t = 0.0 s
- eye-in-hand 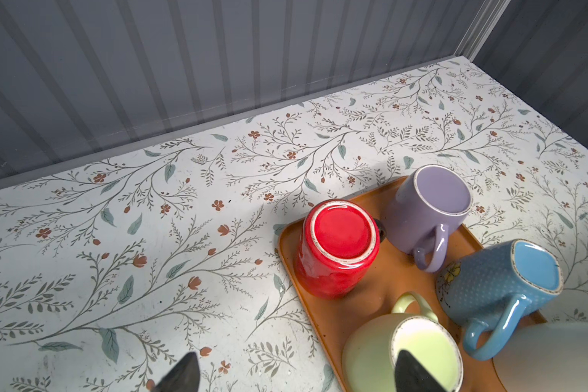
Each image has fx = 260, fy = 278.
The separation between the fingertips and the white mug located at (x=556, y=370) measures 298 millimetres.
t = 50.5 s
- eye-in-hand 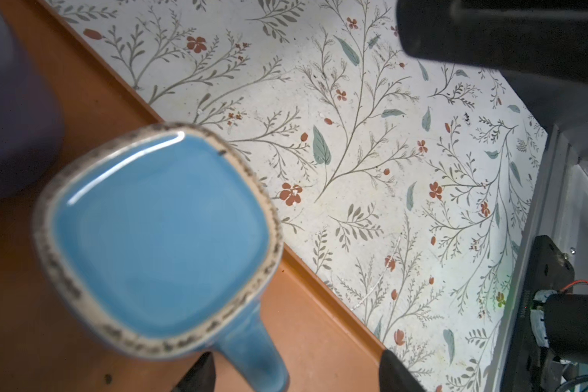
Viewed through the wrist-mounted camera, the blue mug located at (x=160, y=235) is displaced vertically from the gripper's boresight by 56 millimetres up.
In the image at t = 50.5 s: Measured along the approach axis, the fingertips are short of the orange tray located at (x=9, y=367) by 18 millimetres.
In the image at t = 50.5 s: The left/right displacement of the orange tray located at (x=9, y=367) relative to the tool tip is 132 millimetres left.
